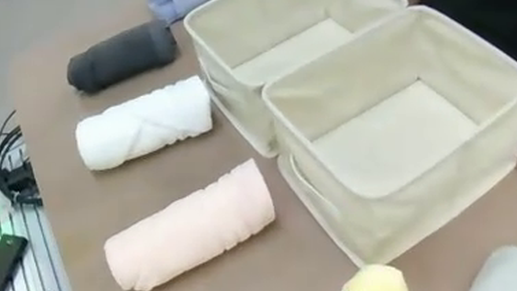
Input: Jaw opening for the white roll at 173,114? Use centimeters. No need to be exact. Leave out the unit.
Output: 8
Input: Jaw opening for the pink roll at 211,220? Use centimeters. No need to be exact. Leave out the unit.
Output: 8
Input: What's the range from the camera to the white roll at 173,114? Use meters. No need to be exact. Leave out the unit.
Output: 0.73
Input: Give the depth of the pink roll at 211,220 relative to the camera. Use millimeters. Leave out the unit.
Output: 591
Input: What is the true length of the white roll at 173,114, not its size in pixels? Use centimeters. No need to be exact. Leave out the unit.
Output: 21
